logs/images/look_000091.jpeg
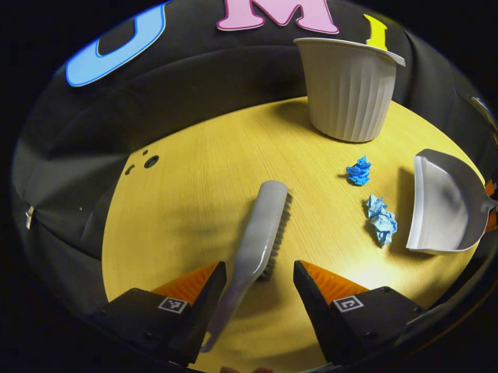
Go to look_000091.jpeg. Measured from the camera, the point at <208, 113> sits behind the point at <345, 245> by 24.7 centimeters.
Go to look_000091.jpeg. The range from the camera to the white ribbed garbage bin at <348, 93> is 20.7 centimeters.
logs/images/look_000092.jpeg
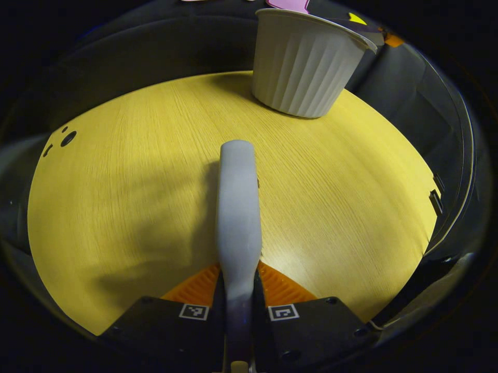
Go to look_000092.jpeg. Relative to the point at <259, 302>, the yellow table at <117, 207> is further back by 6.2 centimeters.
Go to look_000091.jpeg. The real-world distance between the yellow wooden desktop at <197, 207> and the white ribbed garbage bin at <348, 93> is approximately 35.1 centimeters.
